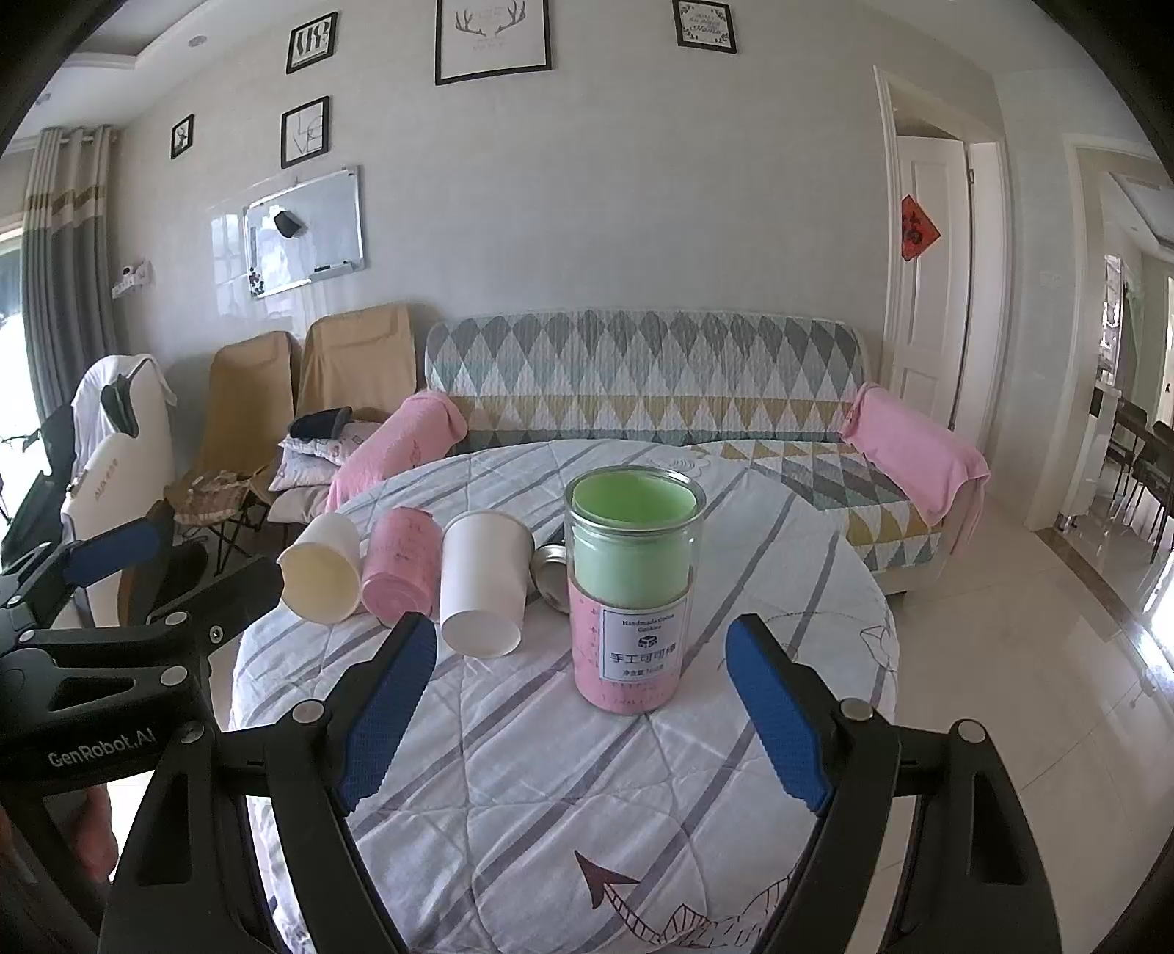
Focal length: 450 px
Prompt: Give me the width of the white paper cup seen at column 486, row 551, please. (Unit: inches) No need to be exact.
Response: I'd say 2 inches.

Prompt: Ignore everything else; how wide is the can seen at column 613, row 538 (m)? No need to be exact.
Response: 0.06 metres wide.

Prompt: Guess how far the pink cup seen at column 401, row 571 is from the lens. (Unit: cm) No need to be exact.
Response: That's 30 centimetres.

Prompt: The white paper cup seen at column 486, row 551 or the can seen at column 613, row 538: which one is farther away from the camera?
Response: The white paper cup is deeper.

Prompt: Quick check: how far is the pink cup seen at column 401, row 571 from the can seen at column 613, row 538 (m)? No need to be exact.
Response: It's about 0.18 metres.

